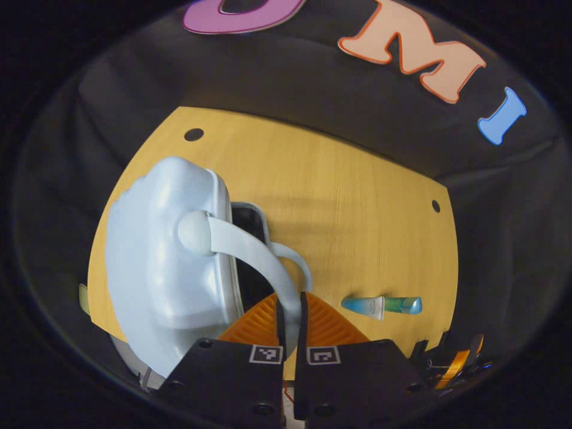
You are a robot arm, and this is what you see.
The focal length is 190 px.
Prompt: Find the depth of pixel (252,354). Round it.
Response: Approx. 6 cm.

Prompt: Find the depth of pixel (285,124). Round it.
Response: Approx. 51 cm.

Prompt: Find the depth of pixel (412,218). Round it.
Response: Approx. 50 cm.

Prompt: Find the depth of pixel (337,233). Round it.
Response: Approx. 42 cm.

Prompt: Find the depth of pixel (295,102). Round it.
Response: Approx. 43 cm.

